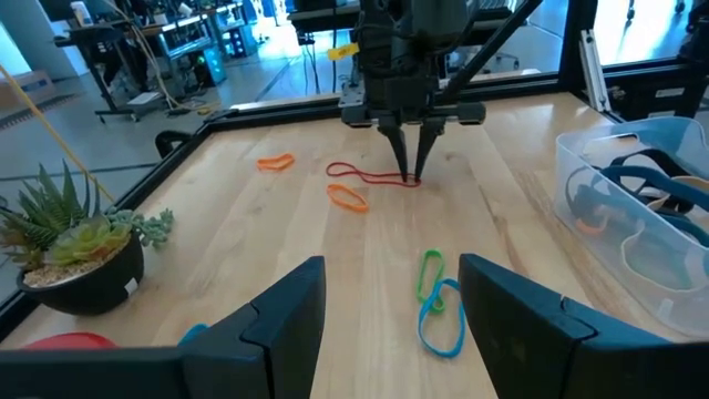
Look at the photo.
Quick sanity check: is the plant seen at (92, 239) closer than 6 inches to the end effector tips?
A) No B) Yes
A
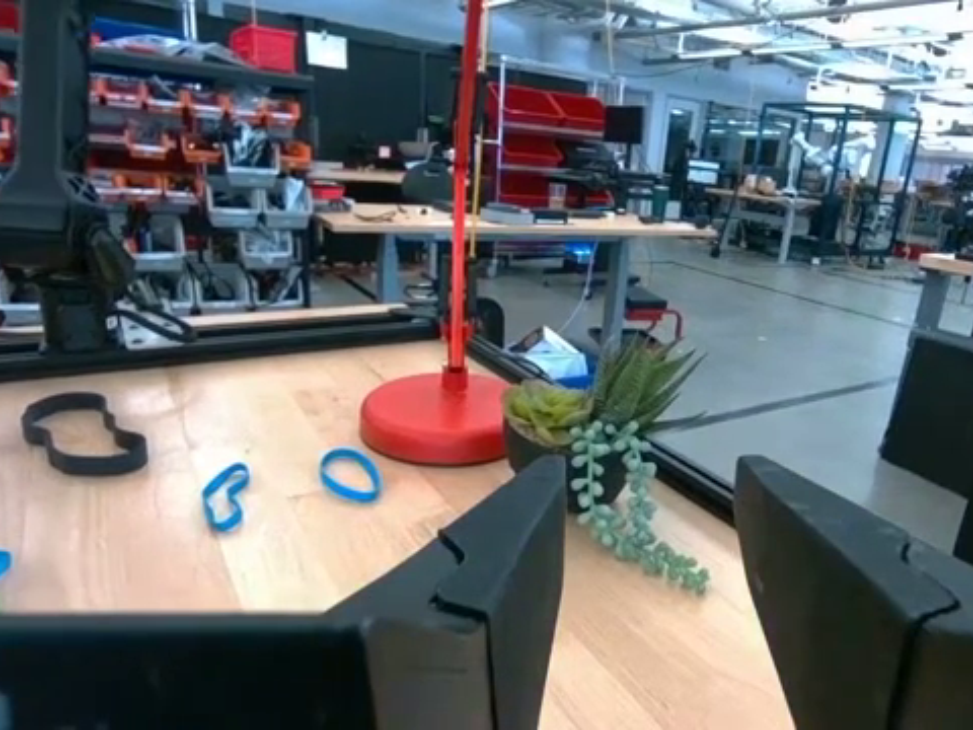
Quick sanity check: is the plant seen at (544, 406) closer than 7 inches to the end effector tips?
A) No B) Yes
A
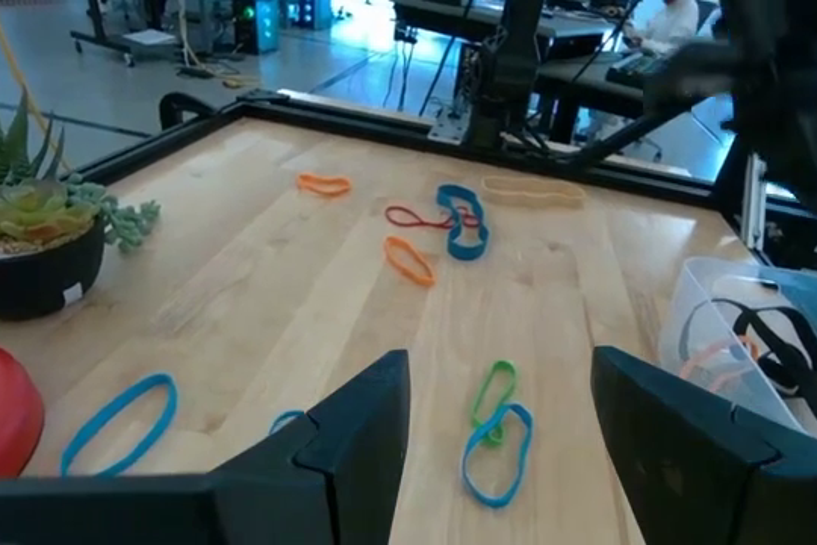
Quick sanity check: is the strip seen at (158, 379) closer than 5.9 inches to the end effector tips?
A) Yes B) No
B
